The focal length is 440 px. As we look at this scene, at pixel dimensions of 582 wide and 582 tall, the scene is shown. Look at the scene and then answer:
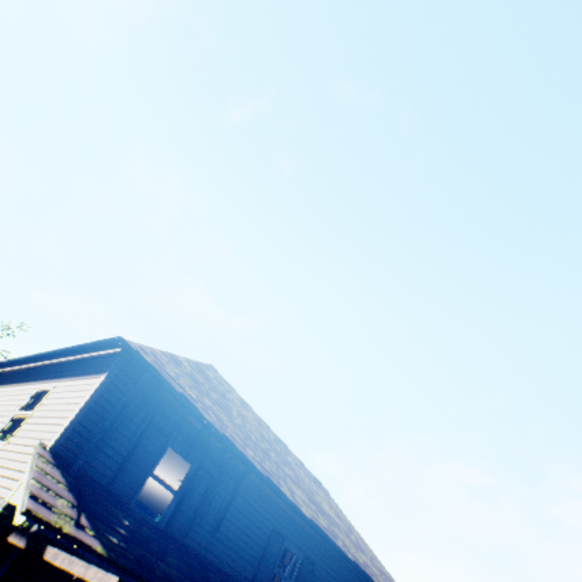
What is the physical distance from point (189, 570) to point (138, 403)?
3676 millimetres

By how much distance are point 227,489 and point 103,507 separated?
3571mm

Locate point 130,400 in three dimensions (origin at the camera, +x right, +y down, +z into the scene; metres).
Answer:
(-3.43, 2.40, 8.93)

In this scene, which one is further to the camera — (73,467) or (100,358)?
(100,358)

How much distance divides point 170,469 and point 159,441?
4975 mm

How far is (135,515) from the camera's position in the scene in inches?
329

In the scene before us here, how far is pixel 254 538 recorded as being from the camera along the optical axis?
10.8 meters

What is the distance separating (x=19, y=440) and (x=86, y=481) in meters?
1.97

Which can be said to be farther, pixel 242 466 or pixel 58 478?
pixel 242 466

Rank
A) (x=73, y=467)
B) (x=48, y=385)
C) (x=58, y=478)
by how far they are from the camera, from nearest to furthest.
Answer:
(x=58, y=478) → (x=73, y=467) → (x=48, y=385)

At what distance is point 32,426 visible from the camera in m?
8.72

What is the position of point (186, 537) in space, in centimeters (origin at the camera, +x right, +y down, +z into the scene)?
(-239, 564, 925)

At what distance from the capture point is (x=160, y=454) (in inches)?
362

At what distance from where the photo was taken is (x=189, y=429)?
9.94 meters

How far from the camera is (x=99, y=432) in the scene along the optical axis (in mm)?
8165

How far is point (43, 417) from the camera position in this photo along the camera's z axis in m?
8.80

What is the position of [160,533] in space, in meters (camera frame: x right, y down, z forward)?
(-2.79, 5.21, 8.67)

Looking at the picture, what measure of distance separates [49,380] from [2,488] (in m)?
3.40

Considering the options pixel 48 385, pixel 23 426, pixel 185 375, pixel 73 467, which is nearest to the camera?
pixel 73 467

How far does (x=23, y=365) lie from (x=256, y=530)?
7.97 m

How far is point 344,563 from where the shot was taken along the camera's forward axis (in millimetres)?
13491

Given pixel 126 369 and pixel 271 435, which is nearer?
pixel 126 369

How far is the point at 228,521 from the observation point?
10295mm
